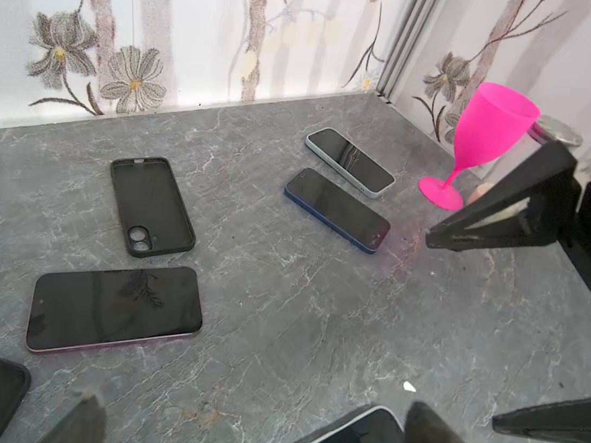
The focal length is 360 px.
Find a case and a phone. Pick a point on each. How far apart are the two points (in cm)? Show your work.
Case: pixel (151, 207), depth ≈ 42.8 cm
Phone: pixel (126, 306), depth ≈ 33.3 cm
Offset across the image ≈ 8.6 cm
Depth offset = 42.8 - 33.3 = 9.5 cm
Straight-line distance = sqrt(offset across the image^2 + depth offset^2) = sqrt(8.6^2 + 9.5^2) = 12.8 cm
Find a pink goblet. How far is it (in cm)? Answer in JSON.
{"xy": [500, 115], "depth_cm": 46.7}
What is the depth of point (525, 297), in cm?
47.9
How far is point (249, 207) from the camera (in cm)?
47.3
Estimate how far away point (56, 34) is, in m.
0.476
